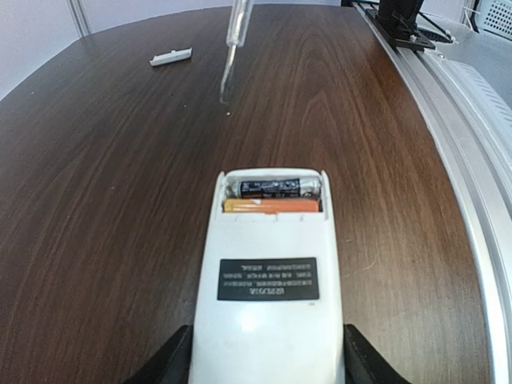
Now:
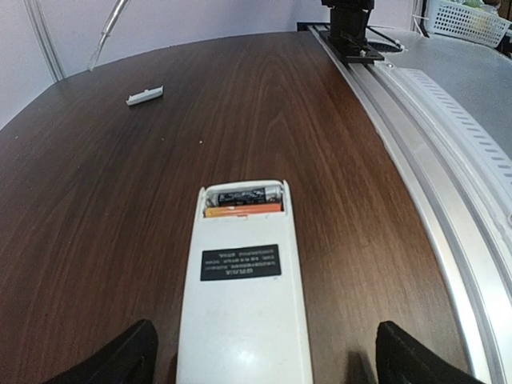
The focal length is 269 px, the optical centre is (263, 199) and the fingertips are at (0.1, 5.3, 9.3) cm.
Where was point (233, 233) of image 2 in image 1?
[259, 237]
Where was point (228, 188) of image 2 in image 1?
[254, 175]
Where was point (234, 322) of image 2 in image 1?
[258, 357]
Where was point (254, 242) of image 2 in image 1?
[286, 251]
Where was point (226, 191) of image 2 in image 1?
[250, 179]
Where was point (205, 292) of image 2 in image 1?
[222, 315]
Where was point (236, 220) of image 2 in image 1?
[264, 220]
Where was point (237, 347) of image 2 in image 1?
out of view
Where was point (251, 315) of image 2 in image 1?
[280, 350]
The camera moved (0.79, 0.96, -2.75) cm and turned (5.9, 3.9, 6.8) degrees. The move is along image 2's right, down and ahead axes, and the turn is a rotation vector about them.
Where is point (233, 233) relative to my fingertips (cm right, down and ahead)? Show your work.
Match in image 1: (259, 237)
Lens distortion: small
Without the rotation = (259, 237) rotated by (-5.9, -3.9, -6.8) degrees = (247, 267)
Parallax in y = 267 - 233 = 34 px
Pixels from centre = 267 - 199 = 68 px
Depth = (focal length * move down - pixels from centre * move ahead) / parallax = (269 * 0.96 - 68 * (-2.75)) / 34 = (258.24 - (-187)) / 34 = 445.24 / 34 = 13.1 cm
Right of the camera = (x - centre x) * depth / focal length = (233 - 263) * 13.1 / 269 = -1.5 cm
Down from the camera = (y - centre y) * depth / focal length = (233 - 199) * 13.1 / 269 = 1.7 cm
From the fingertips = (right, down, depth) - fingertips = (-1.5, 1.7, 13.1) - (0.1, 5.3, 9.3) = (-1.6, -3.6, 3.8) cm
Between the fingers? no
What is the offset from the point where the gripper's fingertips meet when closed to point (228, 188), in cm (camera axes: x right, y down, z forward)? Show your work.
Match in image 1: (254, 175)
Lens distortion: small
Without the rotation = (254, 175) rotated by (-5.9, -3.9, -6.8) degrees = (235, 205)
Parallax in y = 205 - 188 = 17 px
Pixels from centre = 205 - 199 = 6 px
Depth = (focal length * move down - pixels from centre * move ahead) / parallax = (269 * 0.96 - 6 * (-2.75)) / 17 = (258.24 - (-16.5)) / 17 = 274.74 / 17 = 16.2 cm
Right of the camera = (x - centre x) * depth / focal length = (228 - 263) * 16.2 / 269 = -2.1 cm
Down from the camera = (y - centre y) * depth / focal length = (188 - 199) * 16.2 / 269 = -0.7 cm
From the fingertips = (right, down, depth) - fingertips = (-2.1, -0.7, 16.2) - (0.1, 5.3, 9.3) = (-2.2, -6.0, 6.9) cm
Between the fingers? no
